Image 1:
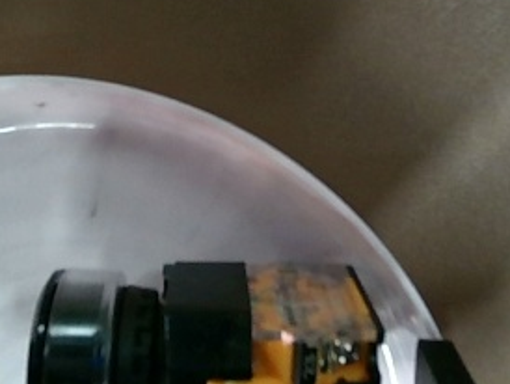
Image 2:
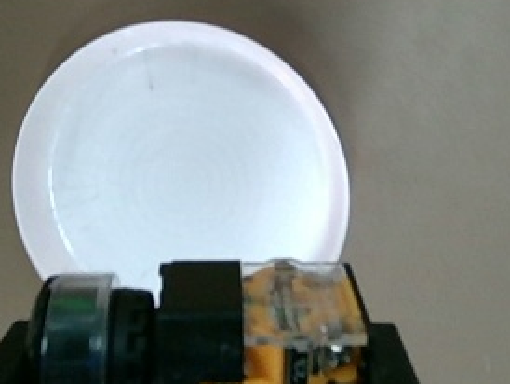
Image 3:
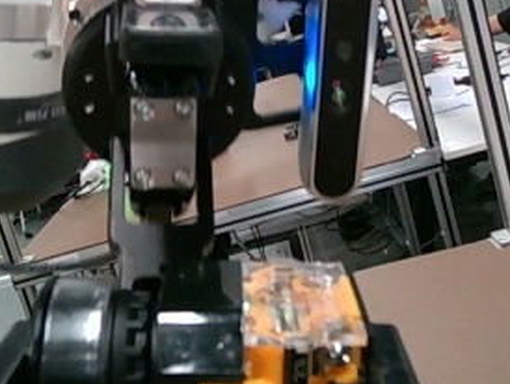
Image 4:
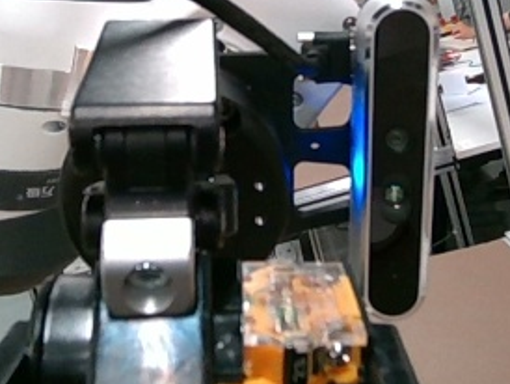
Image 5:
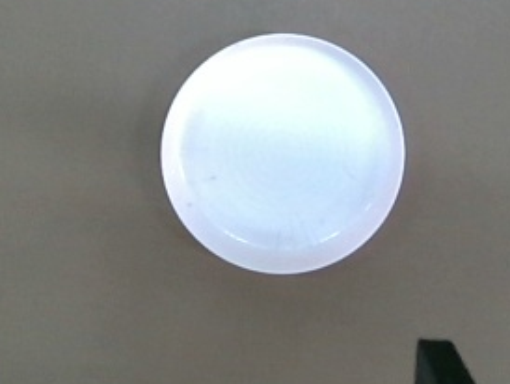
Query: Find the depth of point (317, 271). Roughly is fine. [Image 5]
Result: About 588 millimetres.
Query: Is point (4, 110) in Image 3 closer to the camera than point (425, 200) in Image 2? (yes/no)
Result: Yes.
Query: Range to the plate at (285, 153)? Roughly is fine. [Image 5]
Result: About 562 millimetres.
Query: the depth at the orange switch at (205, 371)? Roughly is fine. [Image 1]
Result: About 140 millimetres.
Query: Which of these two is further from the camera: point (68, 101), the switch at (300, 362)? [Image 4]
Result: Point (68, 101).
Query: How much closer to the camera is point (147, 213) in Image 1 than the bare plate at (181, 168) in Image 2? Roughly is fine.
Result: 233 millimetres.
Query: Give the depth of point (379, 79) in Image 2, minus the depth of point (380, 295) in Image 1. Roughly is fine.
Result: 221 millimetres.
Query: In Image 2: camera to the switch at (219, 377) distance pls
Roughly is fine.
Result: About 140 millimetres.
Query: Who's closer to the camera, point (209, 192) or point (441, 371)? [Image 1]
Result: Point (441, 371).
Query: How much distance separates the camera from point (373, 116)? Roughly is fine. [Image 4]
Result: About 222 millimetres.
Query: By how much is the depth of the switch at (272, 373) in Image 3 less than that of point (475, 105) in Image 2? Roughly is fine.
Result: 239 millimetres.
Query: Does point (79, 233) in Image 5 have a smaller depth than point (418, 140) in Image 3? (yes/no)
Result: Yes.
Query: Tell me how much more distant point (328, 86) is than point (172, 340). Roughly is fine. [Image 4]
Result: About 109 millimetres.
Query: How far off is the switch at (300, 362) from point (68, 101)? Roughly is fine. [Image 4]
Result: About 149 millimetres.
